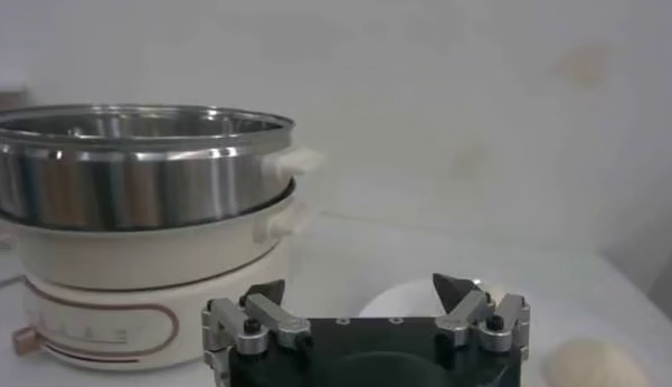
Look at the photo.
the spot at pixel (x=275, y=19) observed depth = 0.72 m
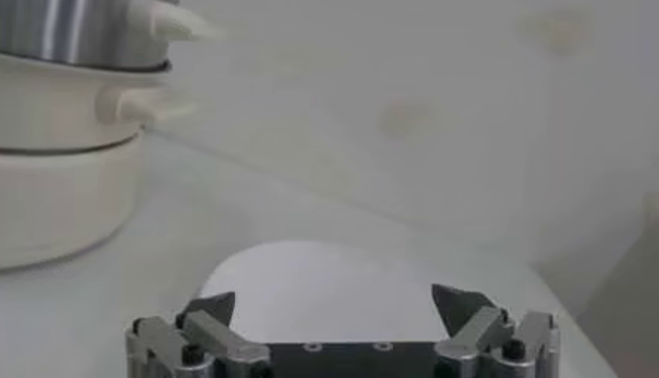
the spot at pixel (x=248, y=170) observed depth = 0.70 m
